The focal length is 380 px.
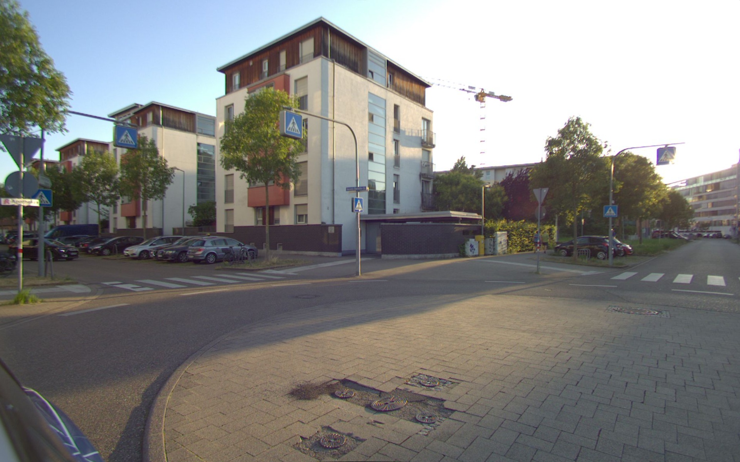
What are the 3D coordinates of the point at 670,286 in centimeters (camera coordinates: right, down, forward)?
(1051, 189, 1318)

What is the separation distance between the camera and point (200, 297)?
33.1 feet

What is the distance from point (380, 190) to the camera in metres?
30.3

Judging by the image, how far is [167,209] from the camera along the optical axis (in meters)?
41.3

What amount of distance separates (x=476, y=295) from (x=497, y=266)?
831 cm

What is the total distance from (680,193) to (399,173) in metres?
51.3

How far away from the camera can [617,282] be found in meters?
14.5

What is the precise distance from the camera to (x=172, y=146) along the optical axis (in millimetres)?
41805

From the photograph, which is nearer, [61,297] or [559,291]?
[61,297]

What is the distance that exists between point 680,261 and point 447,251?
50.0ft

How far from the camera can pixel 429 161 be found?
117 feet

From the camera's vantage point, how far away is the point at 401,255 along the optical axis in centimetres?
2143

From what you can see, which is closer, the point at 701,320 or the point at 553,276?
the point at 701,320

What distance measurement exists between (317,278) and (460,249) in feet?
35.5

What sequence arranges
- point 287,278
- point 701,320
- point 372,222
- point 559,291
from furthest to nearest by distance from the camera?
1. point 372,222
2. point 287,278
3. point 559,291
4. point 701,320

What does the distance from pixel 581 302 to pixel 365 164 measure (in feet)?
66.0

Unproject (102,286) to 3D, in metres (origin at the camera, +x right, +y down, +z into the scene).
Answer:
(-8.50, 1.80, 12.47)

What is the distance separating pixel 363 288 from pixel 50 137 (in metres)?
10.7

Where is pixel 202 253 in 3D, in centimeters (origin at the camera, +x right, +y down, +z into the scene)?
(-895, 130, 2121)

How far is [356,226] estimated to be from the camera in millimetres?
27143

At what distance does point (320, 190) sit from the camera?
24.5m

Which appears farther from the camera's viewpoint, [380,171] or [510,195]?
[510,195]

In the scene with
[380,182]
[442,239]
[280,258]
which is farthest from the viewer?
[380,182]
